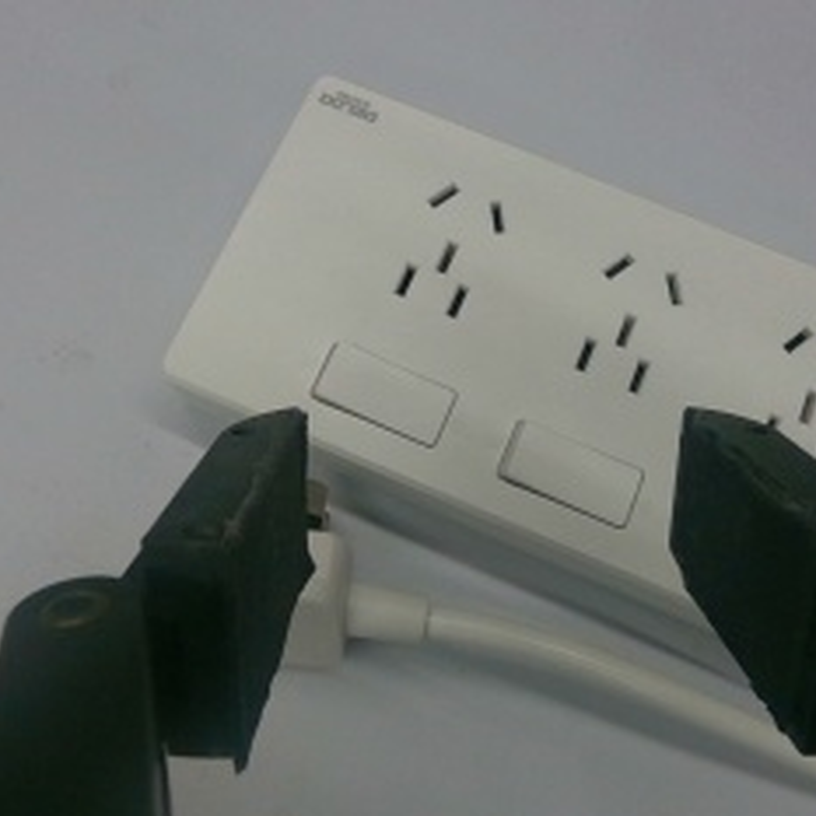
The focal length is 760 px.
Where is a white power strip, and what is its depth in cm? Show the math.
Position in the image: (663, 351)
Opposite edges: (606, 586), (744, 241)
Span in pixels = √((744 - 606)² + (586 - 241)²) = 372 px
Physical span ≈ 8.7 cm
Depth = focal length · physical span / span in pixels = 760 · 8.7 / 372 = 17.8 cm
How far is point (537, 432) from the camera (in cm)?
16.6
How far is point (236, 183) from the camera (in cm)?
20.7
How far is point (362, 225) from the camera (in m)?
0.178
